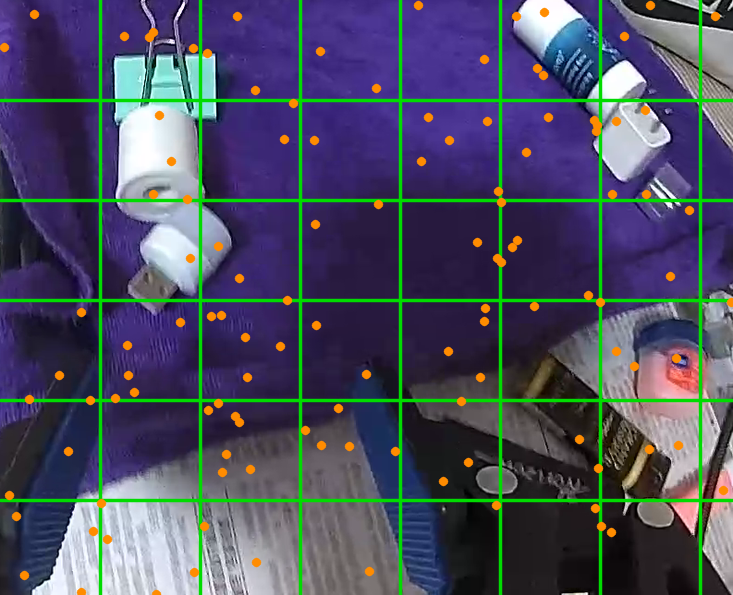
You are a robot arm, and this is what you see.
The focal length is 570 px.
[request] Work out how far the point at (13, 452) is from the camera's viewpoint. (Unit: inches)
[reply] 3
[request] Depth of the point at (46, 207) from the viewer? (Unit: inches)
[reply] 6
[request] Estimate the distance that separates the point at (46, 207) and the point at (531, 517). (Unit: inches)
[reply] 6
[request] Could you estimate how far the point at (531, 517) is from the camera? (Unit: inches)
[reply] 3
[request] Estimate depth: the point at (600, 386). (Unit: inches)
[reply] 8
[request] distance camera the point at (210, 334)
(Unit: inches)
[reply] 7
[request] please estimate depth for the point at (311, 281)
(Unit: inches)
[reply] 8
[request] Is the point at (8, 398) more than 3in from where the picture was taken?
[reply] Yep
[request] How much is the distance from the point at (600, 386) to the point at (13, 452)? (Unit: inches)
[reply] 8
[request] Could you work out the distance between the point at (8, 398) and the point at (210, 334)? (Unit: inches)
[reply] 3
